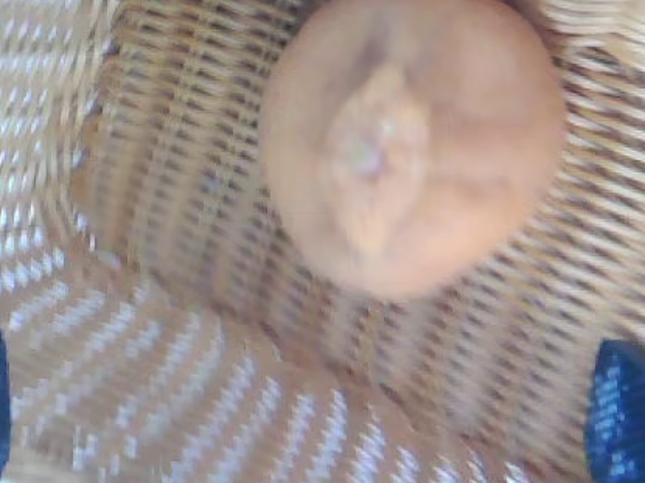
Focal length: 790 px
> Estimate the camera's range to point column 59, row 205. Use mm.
272 mm or so.
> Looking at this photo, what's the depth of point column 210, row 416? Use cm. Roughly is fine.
Point column 210, row 416 sits about 24 cm away.
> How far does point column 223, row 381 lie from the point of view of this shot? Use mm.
It's about 250 mm away.
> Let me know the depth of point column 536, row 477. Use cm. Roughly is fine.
25 cm.
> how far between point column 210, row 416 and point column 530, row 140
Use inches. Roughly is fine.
They're about 5 in apart.
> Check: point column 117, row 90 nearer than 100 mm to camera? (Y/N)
N
